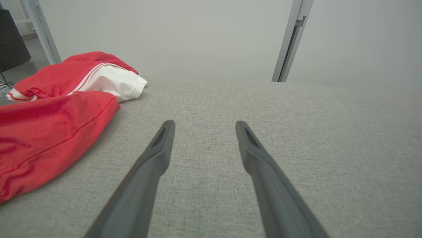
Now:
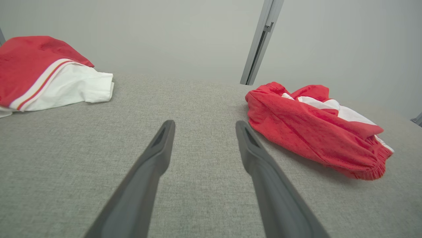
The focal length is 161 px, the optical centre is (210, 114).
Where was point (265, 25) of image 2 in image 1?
[297, 20]
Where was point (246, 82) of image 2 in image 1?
[278, 79]
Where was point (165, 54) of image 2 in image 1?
[197, 58]
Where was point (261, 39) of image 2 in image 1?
[292, 34]
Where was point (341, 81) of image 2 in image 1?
[386, 73]
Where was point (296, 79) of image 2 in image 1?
[333, 74]
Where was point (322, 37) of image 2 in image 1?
[362, 27]
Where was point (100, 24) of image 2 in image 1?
[138, 36]
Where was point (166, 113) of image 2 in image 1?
[209, 112]
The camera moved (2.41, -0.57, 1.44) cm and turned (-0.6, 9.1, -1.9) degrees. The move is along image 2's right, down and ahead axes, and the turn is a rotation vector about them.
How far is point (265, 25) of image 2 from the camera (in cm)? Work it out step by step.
Same point in image 1: (297, 20)
Lens distortion: small
With the camera's turn undone = (297, 20) rotated by (0.6, -9.1, 1.9) degrees = (270, 27)
Shift in x = 270 - 265 = 5 px, too small to triangulate
Depth by eye ~ 60.7 cm
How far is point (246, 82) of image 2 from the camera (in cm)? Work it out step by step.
Same point in image 1: (278, 79)
Lens distortion: small
With the camera's turn undone = (278, 79) rotated by (0.6, -9.1, 1.9) degrees = (251, 81)
Shift in x = 251 - 246 = 5 px, too small to triangulate
Depth by eye ~ 73.3 cm
